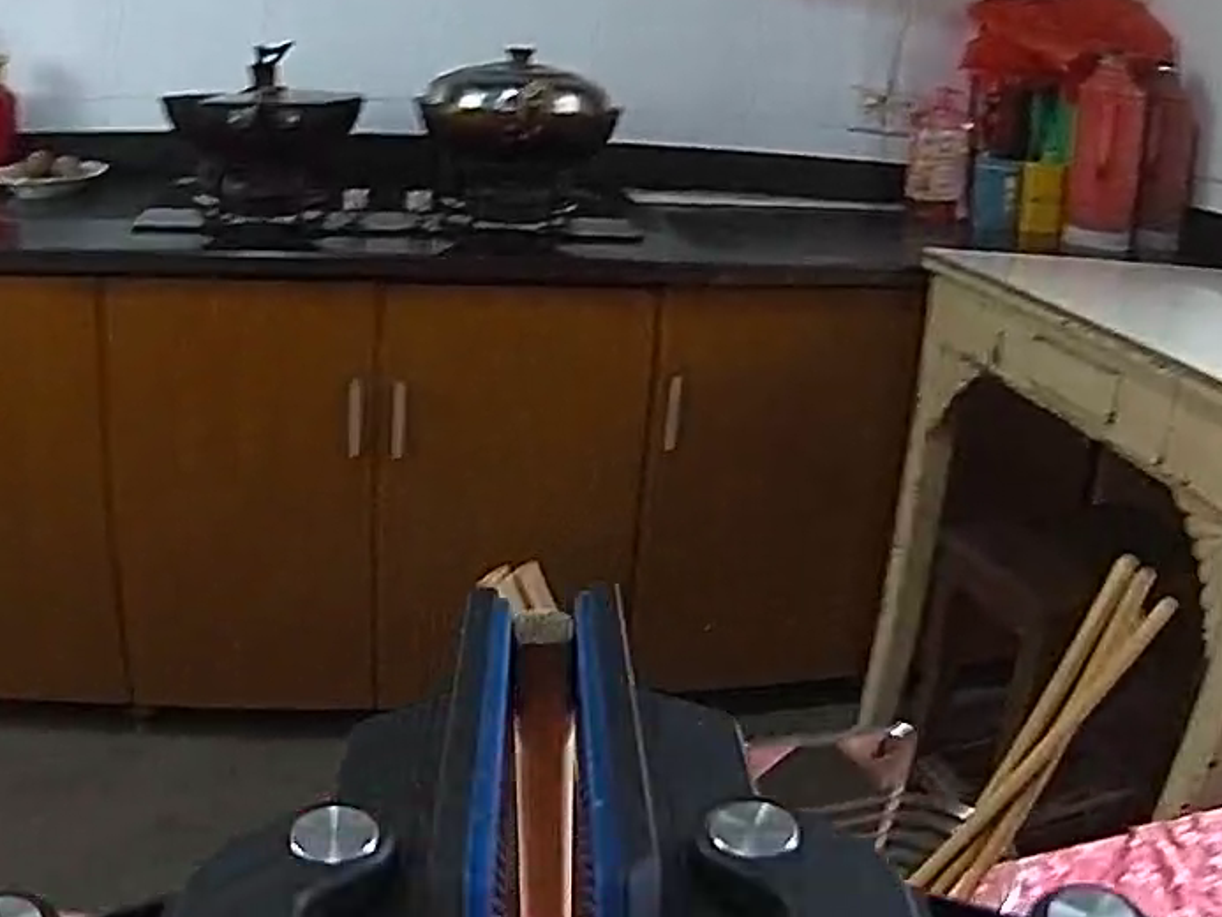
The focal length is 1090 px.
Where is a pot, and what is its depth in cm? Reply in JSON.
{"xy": [506, 111], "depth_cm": 154.1}
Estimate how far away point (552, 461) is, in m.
1.493
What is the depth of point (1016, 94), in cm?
191.5
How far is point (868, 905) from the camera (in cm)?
6.8
